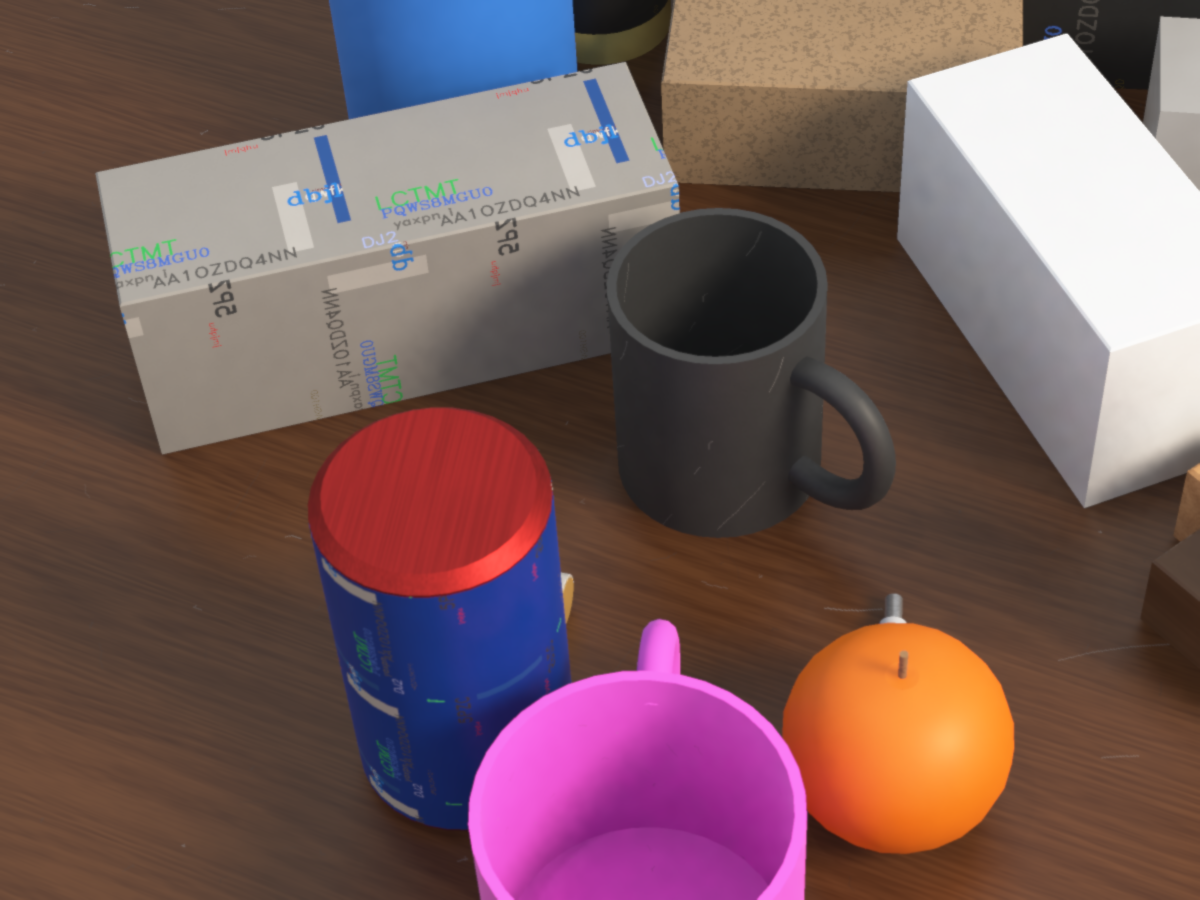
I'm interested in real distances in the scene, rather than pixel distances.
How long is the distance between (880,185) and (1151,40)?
0.119m

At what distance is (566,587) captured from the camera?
2.425 feet

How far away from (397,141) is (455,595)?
234 millimetres

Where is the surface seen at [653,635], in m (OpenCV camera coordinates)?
(0.015, 0.052, 0.659)

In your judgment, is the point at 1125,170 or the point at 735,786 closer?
the point at 735,786

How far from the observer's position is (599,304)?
2.644ft

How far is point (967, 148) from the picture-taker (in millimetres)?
775

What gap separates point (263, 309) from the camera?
0.767 metres

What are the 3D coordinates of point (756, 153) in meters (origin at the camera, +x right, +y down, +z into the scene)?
(0.058, -0.109, 0.866)

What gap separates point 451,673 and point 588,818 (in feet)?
0.250

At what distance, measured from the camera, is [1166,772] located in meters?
0.702

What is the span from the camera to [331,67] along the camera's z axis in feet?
3.074

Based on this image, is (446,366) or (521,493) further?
(446,366)

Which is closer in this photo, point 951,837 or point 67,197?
point 951,837

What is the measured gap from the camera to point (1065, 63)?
801 millimetres

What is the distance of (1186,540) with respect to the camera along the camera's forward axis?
2.365 ft

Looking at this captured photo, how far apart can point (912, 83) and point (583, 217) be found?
124mm
